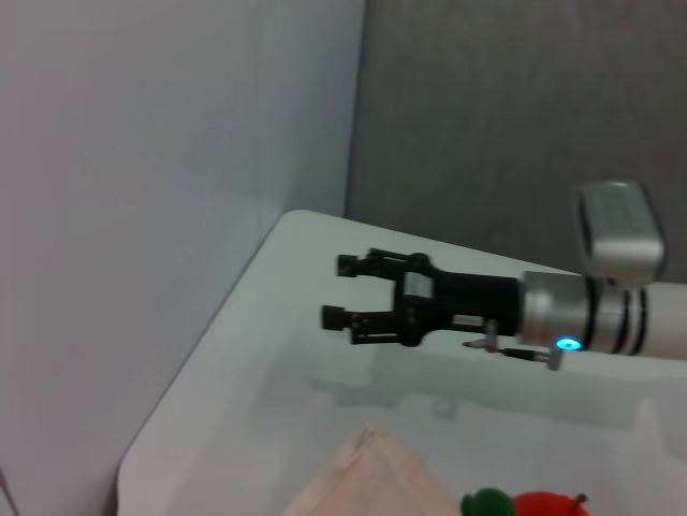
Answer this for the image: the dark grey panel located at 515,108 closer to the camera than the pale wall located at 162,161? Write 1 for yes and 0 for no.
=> 0
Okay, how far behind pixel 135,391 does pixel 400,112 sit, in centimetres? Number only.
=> 52
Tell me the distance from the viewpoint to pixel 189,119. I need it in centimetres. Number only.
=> 49
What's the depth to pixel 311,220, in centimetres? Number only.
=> 78
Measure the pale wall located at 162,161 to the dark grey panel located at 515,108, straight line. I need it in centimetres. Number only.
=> 66
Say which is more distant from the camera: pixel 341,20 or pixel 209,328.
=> pixel 341,20
